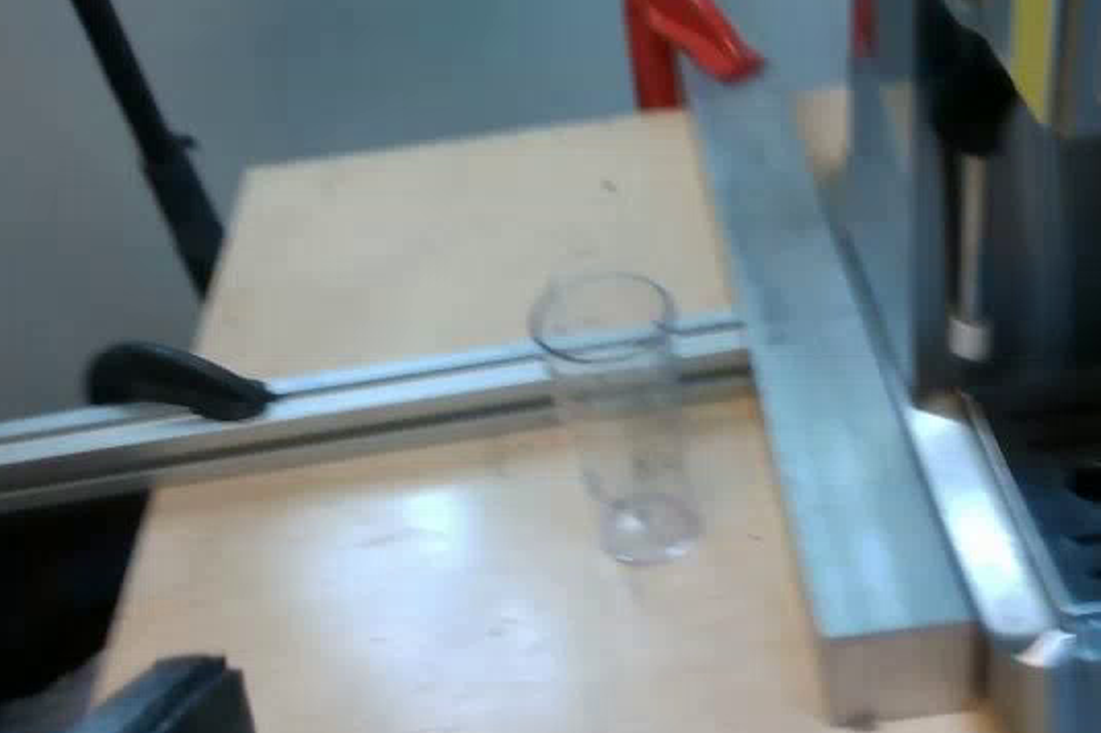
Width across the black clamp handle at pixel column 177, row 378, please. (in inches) 1.0 in.
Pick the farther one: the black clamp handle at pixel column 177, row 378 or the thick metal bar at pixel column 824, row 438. The black clamp handle.
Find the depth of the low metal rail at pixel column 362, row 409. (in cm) 56.5 cm.
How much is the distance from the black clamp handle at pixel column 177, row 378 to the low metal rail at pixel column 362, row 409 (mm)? 83 mm.
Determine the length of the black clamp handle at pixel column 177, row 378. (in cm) 8.8 cm.
